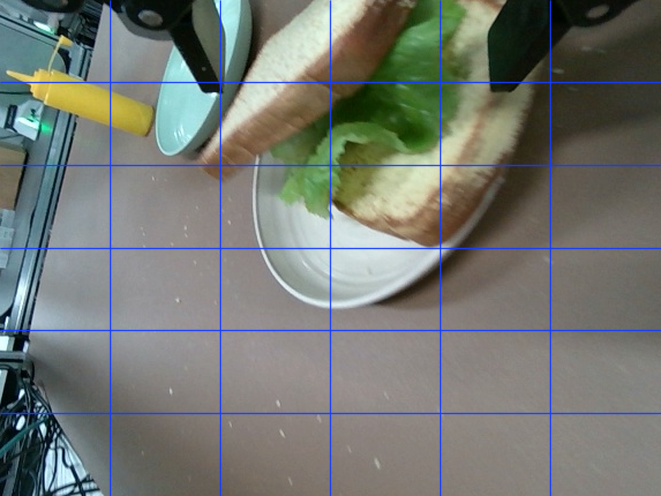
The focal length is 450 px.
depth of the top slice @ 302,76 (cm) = 18.1
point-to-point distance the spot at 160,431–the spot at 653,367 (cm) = 41.9
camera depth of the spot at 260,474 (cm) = 29.9
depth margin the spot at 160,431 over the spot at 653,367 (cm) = 28.4
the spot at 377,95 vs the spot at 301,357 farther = spot at 301,357
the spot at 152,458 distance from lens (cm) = 43.7
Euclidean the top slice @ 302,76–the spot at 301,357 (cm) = 17.7
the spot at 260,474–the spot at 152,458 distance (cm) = 19.6
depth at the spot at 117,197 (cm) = 74.3
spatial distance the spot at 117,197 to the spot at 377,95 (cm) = 66.8
